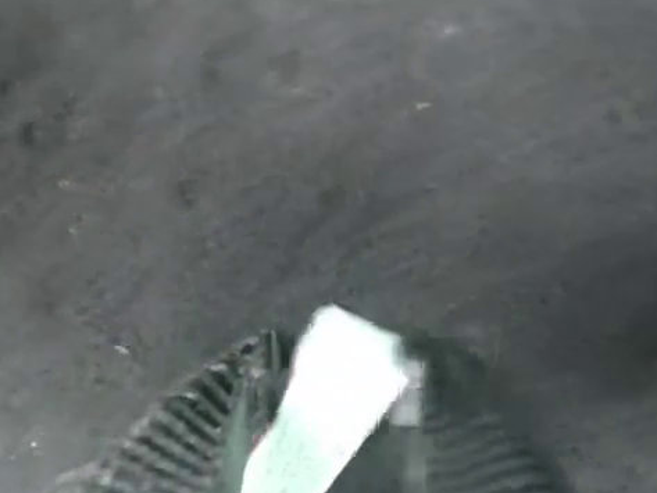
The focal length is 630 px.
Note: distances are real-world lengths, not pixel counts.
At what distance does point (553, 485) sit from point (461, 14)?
0.073 metres

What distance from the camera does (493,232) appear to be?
0.116 m

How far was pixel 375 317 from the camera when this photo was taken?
125mm

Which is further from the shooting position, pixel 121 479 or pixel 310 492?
pixel 310 492

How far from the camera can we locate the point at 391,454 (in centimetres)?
13.9

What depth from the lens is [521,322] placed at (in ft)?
0.404

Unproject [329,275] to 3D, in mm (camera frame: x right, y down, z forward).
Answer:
(0, 6, 122)

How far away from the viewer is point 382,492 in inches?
5.65

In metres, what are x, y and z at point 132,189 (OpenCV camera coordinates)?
(-0.036, -0.011, 0.117)

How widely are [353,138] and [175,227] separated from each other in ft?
0.124

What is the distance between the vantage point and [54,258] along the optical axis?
0.124 meters

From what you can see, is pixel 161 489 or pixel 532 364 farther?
pixel 532 364

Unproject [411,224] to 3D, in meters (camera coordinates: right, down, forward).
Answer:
(0.015, -0.004, 0.117)

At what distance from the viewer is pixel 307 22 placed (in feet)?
0.341

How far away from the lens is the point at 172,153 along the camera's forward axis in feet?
0.375

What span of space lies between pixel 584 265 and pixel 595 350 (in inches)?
0.74

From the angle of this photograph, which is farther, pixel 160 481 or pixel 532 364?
pixel 532 364

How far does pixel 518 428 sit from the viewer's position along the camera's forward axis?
101 mm

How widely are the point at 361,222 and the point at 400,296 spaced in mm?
17

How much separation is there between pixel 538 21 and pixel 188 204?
0.222 feet

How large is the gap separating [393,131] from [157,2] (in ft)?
0.145
